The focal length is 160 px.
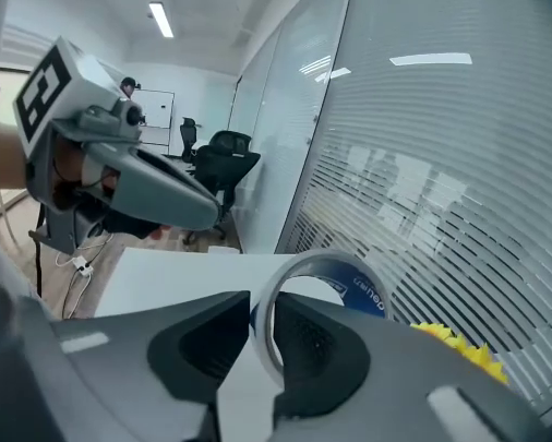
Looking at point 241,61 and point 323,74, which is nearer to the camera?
point 323,74

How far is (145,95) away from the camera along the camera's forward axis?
3.052m

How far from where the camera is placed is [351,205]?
52.2 cm

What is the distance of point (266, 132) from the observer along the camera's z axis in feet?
4.068

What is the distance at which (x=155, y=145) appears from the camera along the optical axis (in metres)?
3.816

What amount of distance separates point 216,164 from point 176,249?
0.897 m

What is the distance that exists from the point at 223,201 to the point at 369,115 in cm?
124.1

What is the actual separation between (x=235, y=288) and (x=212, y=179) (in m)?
1.076

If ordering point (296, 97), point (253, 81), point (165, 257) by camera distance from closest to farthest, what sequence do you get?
point (165, 257)
point (296, 97)
point (253, 81)

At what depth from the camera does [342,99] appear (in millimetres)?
532

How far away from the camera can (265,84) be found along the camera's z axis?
136.8 cm

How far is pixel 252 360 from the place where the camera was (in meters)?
0.203

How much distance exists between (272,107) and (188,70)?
178.53 inches

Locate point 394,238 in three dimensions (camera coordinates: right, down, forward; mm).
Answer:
(309, 48, 385)

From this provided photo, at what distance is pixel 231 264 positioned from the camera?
1.204ft

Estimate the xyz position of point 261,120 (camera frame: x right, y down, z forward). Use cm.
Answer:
(-12.8, -94.9, 139.3)

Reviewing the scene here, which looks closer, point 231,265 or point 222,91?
point 231,265

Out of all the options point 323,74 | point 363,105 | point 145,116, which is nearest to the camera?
point 363,105

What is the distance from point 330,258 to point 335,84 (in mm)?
759

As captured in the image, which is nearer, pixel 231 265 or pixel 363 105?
pixel 231 265

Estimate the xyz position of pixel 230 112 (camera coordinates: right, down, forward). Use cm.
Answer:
(-130.2, -320.1, 417.9)

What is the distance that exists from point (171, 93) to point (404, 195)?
5618 mm

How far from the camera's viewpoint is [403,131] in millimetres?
348
